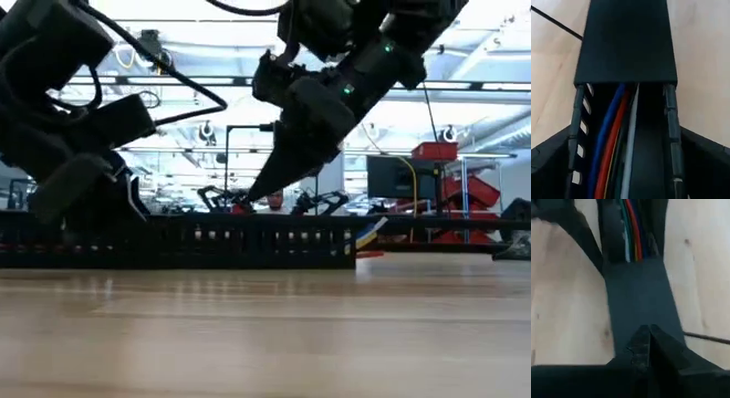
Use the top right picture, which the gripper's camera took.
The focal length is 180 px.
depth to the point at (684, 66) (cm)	15.1
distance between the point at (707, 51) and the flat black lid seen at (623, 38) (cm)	8.5
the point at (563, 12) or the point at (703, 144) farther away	point at (563, 12)
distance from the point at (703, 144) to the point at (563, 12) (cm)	20.5
